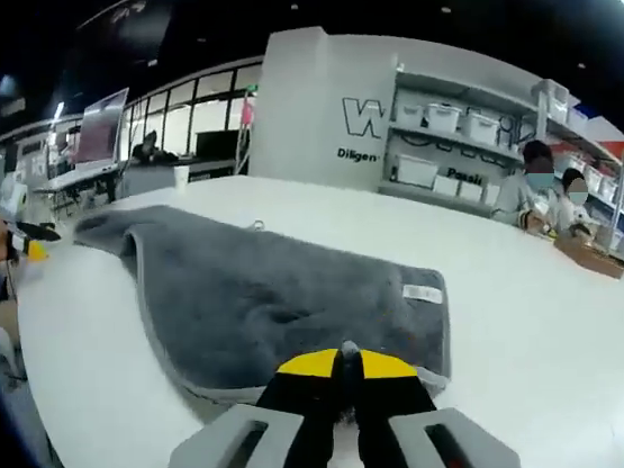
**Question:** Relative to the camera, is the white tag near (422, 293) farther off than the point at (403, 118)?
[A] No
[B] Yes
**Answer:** [A]

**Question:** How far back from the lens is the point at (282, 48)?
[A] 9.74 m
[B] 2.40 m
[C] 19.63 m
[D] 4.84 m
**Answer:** [B]

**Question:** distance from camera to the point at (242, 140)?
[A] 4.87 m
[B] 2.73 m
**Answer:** [B]

